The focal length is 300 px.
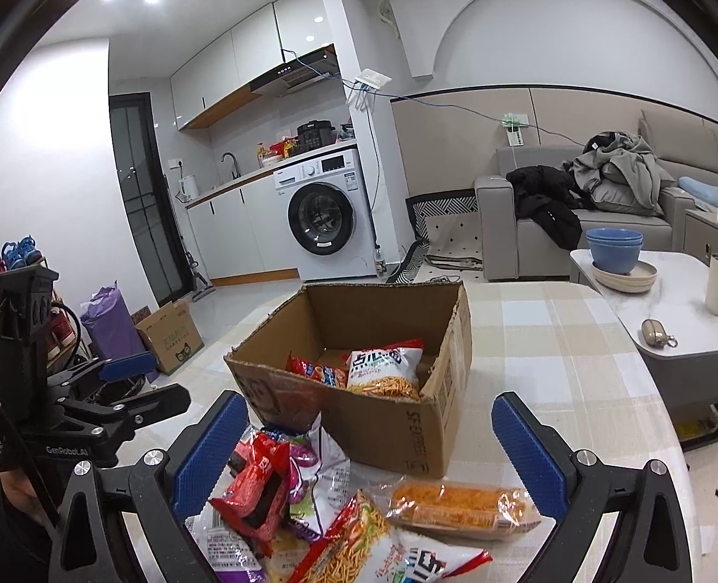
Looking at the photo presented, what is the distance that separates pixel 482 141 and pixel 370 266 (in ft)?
4.422

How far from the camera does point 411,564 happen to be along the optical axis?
0.379ft

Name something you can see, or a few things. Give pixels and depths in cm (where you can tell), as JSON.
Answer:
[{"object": "grey sofa", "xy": [540, 249], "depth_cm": 141.2}, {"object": "noodle-snack bag", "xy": [380, 558], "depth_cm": 12.1}, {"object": "marble coffee table", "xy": [671, 310]}, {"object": "tabletop", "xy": [550, 364], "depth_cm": 31.2}, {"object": "white kitchen counter", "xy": [239, 182], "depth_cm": 233.9}, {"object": "front-loading washing machine", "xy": [324, 214], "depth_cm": 219.9}]

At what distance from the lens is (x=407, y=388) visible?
0.892 feet

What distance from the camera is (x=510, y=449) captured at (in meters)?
0.084

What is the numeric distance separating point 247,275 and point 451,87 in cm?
248.8

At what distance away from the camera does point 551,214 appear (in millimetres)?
1309

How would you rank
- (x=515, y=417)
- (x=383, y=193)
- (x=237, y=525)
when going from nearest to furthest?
(x=515, y=417)
(x=237, y=525)
(x=383, y=193)

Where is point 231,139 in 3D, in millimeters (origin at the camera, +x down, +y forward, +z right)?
(-1638, 2674, -1362)

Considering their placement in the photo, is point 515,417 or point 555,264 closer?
point 515,417

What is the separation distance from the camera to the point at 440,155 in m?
2.166

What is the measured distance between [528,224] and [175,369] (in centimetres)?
216.8

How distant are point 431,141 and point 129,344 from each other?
2524mm

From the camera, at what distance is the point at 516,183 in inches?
56.59

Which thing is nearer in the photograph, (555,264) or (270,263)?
(555,264)

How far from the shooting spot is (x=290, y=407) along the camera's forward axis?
25.2 cm

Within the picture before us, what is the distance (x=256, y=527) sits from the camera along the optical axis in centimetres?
15.6

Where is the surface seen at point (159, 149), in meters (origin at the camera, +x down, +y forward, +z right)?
(-1.473, 2.268, -2.021)
